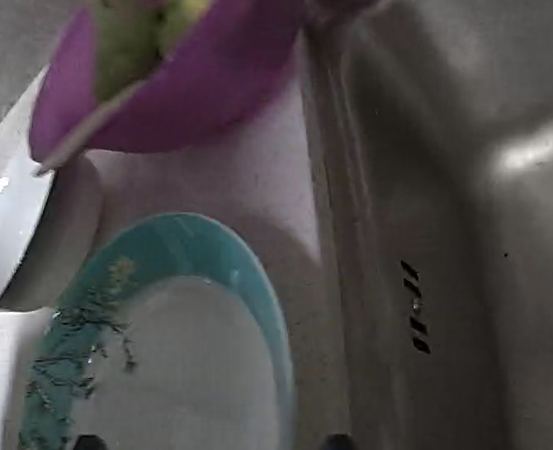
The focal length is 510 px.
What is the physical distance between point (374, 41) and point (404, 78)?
0.111 ft

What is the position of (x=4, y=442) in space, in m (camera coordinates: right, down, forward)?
(-0.229, 0.179, 0.359)

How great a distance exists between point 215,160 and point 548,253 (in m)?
0.224

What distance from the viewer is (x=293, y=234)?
231 millimetres

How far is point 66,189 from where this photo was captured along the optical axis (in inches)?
11.49

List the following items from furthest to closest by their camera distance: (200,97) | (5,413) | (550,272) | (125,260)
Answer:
(5,413) > (550,272) > (125,260) > (200,97)

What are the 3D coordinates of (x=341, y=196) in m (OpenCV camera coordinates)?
(0.030, -0.014, 0.236)

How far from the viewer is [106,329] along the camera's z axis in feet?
0.918

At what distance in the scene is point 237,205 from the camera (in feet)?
0.870

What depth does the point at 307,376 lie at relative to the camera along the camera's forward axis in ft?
0.641

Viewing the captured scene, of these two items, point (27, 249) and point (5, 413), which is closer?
point (27, 249)

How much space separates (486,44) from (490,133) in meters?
0.073

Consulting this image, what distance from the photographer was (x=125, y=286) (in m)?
0.273

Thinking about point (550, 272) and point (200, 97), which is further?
point (550, 272)

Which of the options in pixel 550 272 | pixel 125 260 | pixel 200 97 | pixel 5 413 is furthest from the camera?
pixel 5 413

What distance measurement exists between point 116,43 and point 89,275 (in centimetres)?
13.9

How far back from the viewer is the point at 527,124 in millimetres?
342

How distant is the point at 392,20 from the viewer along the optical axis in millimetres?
299

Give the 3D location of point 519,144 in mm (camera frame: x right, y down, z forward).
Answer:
(180, -65, 347)

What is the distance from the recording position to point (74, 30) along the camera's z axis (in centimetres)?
33.1

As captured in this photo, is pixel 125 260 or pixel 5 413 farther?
pixel 5 413

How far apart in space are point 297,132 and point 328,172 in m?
0.030

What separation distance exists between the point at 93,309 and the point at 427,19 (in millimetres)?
270
